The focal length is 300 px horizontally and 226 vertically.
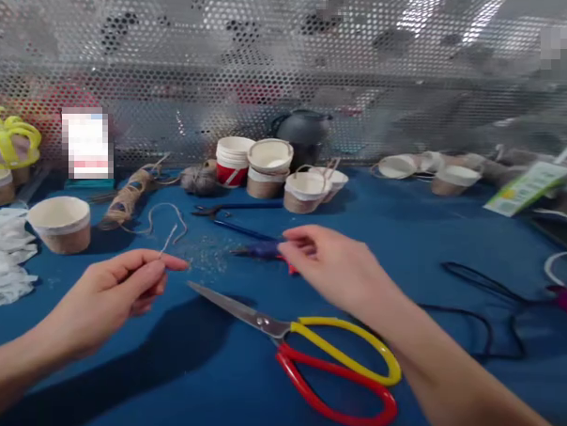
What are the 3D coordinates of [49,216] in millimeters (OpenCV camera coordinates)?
(-288, 9, 314)

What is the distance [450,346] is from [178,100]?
0.693 meters

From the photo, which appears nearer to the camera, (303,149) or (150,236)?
(150,236)

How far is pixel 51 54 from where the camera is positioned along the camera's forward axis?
53.8 centimetres

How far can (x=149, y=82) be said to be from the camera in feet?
2.016

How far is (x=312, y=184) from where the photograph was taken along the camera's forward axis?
57.3 centimetres

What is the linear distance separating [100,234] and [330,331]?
35.3cm

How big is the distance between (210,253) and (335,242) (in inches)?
7.87

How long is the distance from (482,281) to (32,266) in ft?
2.003

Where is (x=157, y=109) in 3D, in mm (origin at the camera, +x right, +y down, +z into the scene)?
(-283, -320, 624)

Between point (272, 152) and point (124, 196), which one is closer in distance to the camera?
point (124, 196)

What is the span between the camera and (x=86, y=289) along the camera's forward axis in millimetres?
189

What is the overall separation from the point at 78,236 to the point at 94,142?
0.274 meters

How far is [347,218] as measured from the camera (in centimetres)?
59.8

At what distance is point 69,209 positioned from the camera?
1.075ft

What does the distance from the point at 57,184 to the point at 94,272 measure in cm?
39.8

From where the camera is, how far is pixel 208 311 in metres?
0.343

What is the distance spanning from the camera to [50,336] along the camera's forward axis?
0.166 metres

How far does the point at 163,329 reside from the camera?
0.309 m

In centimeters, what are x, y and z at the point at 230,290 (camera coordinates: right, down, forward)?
(-6.5, 12.6, 37.7)
